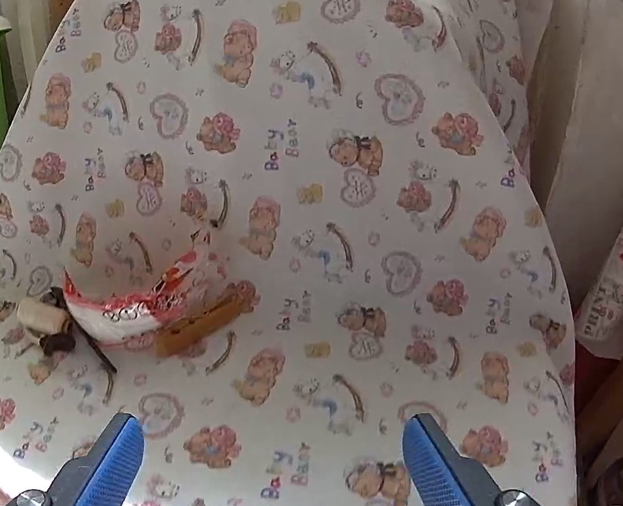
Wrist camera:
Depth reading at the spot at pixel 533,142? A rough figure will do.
Its depth is about 44 centimetres.
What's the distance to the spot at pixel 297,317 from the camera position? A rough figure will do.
The spot at pixel 297,317 sits about 31 centimetres away.
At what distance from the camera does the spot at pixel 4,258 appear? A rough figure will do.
Depth: 34 centimetres.
